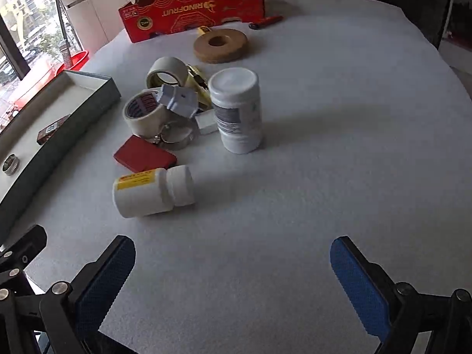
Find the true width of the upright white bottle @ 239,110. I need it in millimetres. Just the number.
36

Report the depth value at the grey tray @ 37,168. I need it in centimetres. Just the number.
22.3

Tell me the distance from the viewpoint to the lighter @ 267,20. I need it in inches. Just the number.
14.8

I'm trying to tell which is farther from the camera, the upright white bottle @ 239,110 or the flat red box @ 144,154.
flat red box

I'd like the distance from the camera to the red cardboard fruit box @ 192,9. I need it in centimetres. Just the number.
37.7

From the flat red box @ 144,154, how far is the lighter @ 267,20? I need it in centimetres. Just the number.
33.9

